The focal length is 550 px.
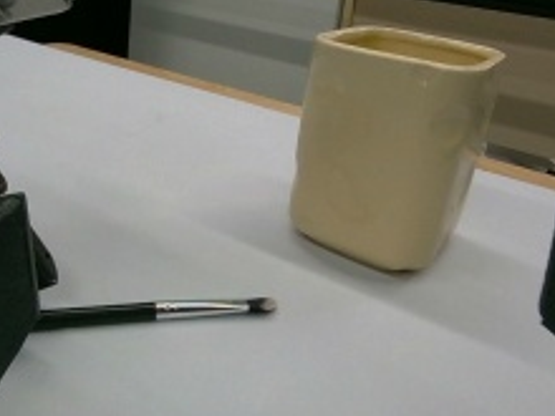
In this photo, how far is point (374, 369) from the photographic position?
223 millimetres

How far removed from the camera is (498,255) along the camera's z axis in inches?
12.56

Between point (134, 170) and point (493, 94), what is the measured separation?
22.1 cm

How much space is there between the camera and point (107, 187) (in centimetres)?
33.1

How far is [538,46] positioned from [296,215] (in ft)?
4.014

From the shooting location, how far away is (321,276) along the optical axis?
278 millimetres

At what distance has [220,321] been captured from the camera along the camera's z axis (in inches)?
9.30

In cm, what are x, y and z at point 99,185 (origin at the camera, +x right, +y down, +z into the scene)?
(-11.1, -1.4, 33.4)

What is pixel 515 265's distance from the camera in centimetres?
31.2

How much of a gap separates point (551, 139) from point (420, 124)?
50.75 inches

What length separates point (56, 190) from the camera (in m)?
0.320

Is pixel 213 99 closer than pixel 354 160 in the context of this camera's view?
No

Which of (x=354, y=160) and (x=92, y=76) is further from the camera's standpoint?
(x=92, y=76)

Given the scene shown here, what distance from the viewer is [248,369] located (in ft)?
0.700

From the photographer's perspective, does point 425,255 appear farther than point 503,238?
No

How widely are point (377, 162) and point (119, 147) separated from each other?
0.686 feet

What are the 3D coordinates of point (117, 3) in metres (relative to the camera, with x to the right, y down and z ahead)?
(-0.465, -0.592, 1.527)

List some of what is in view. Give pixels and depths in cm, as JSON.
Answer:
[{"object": "brush", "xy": [150, 313], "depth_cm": 22.9}]
